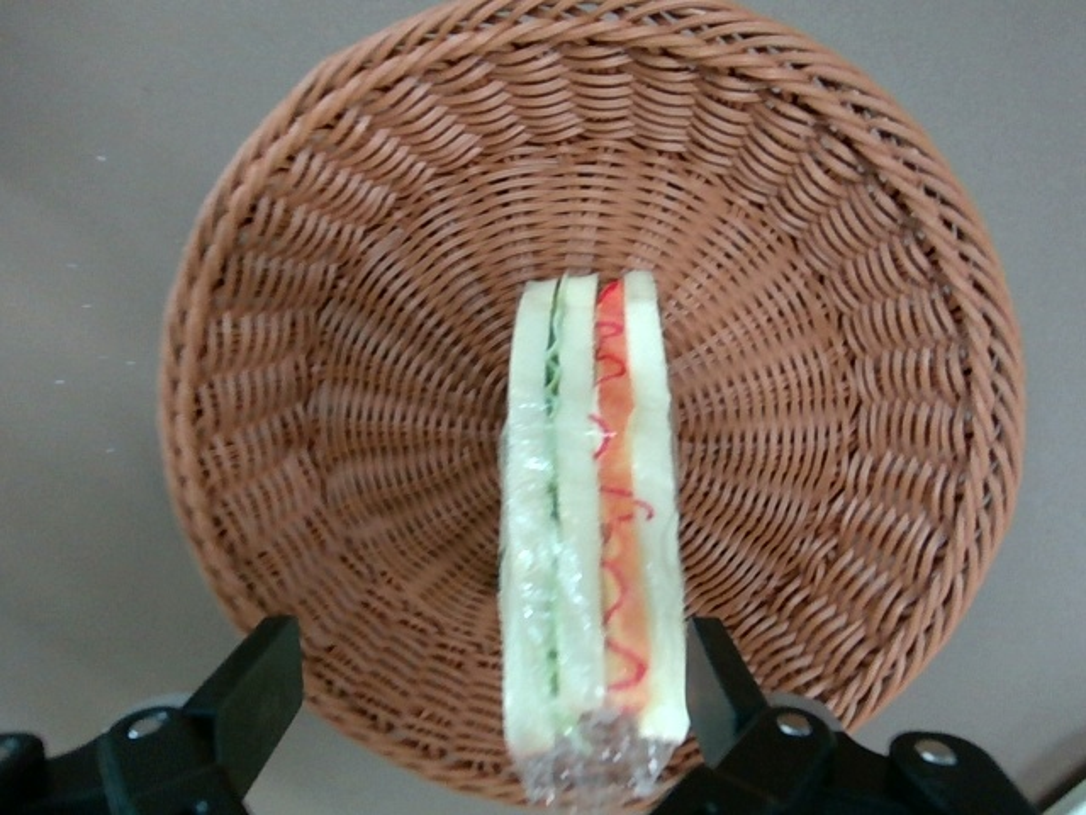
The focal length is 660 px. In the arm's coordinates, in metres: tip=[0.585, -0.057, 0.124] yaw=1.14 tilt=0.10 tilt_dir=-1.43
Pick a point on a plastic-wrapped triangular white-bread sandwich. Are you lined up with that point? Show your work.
Plastic-wrapped triangular white-bread sandwich: at (593, 540)
Where the gripper would land: (510, 586)
Gap right in the image ≈ 0.023 m
Gap up in the image ≈ 0.012 m
Image right, in the arm's axes = (cos(yaw), sin(yaw)) = (cos(1.14), sin(1.14)) = (0.418, 0.909)
Image up, in the arm's axes = (-sin(yaw), cos(yaw)) = (-0.909, 0.418)
Move = gap right × image right + gap up × image up = 0.023 × (0.418, 0.909) + 0.012 × (-0.909, 0.418) = (-0.001, 0.026) m
Goal = tip + move = (0.585, -0.057) + (-0.001, 0.026) = (0.584, -0.031) m
Distance to move = √((-0.001)² + 0.026²) = 0.026 m
Lined up (within 0.02 m)? 0.026 ≥ 0.02, so no
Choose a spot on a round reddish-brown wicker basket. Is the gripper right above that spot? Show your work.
Round reddish-brown wicker basket: at (307, 306)
Where the gripper would land: (510, 586)
Gap right in the image ≈ -0.089 m
Gap up in the image ≈ 0.074 m
Image right, in the arm's axes = (cos(yaw), sin(yaw)) = (cos(1.14), sin(1.14)) = (0.418, 0.909)
Image up, in the arm's axes = (-sin(yaw), cos(yaw)) = (-0.909, 0.418)
Move = gap right × image right + gap up × image up = -0.089 × (0.418, 0.909) + 0.074 × (-0.909, 0.418) = (-0.104, -0.050) m
Goal = tip + move = (0.585, -0.057) + (-0.104, -0.050) = (0.481, -0.107) m
Distance to move = √((-0.104)² + (-0.050)²) = 0.115 m
Lined up (within 0.02 m)? 0.115 ≥ 0.02, so no
